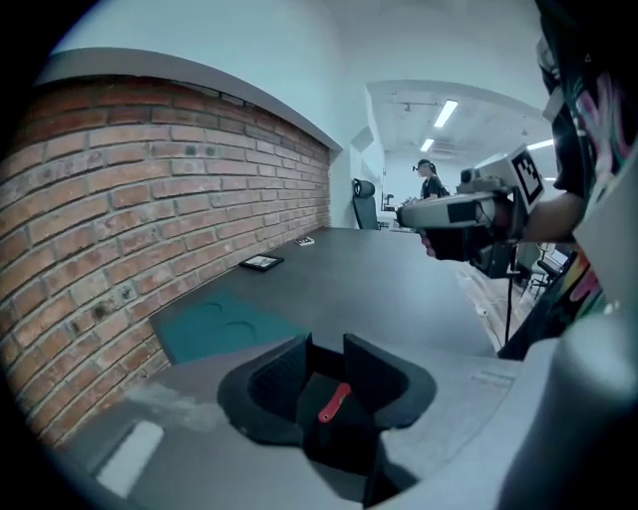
**Tell me the distance from the viewpoint to pixel (368, 299).**
36.5 cm

**Tell me the distance from the viewpoint to pixel (440, 213).**
12.1 cm

**Tell me the distance from the viewpoint to pixel (361, 267).**
53.1 cm

**Tell me the distance from the viewpoint to pixel (273, 166).**
63.6 cm

**Tell me the distance from the viewpoint to pixel (458, 222).**
11.4 cm

**Tell me the distance from the viewpoint to pixel (388, 169).**
345.2 cm

**Let me know the depth of pixel (406, 172).**
332.8 cm

